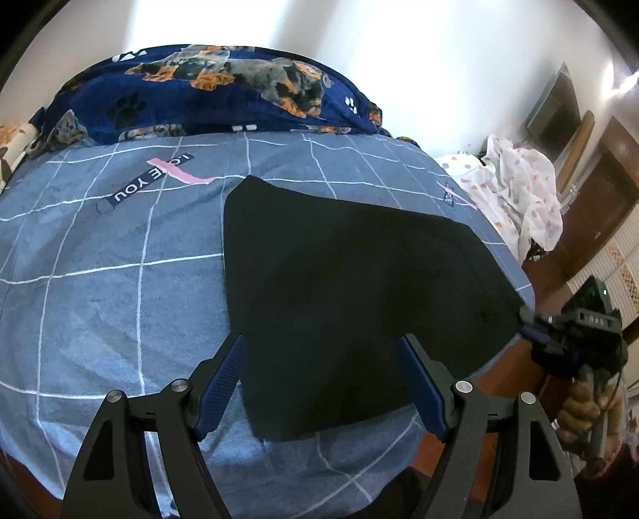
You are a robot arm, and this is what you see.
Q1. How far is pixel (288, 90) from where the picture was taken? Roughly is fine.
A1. Pixel (288, 90) sits about 38 cm away.

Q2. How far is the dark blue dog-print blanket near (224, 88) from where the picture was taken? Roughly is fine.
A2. The dark blue dog-print blanket near (224, 88) sits about 32 cm away.

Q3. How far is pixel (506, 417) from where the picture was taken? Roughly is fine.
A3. Pixel (506, 417) sits about 5 cm away.

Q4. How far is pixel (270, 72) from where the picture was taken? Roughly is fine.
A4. Pixel (270, 72) sits about 35 cm away.

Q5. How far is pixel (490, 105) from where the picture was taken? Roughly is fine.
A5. Pixel (490, 105) sits about 70 cm away.

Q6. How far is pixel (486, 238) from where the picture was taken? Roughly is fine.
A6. Pixel (486, 238) sits about 47 cm away.

